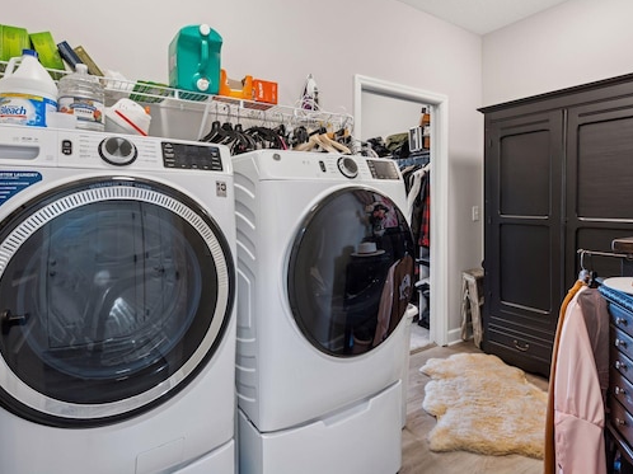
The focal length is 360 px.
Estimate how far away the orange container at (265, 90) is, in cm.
179.4
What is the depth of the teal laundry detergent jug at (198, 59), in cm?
154.6
